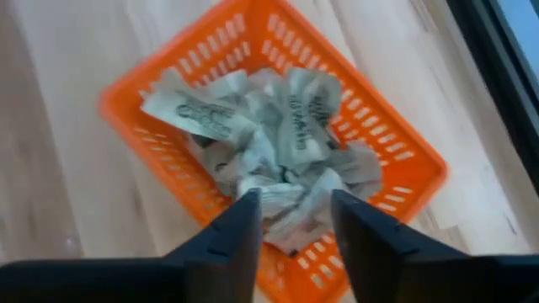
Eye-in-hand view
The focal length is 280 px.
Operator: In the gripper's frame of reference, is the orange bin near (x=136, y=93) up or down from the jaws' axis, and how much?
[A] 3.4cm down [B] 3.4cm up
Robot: B
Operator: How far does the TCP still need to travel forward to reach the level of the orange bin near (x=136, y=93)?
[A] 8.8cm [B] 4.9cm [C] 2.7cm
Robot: B
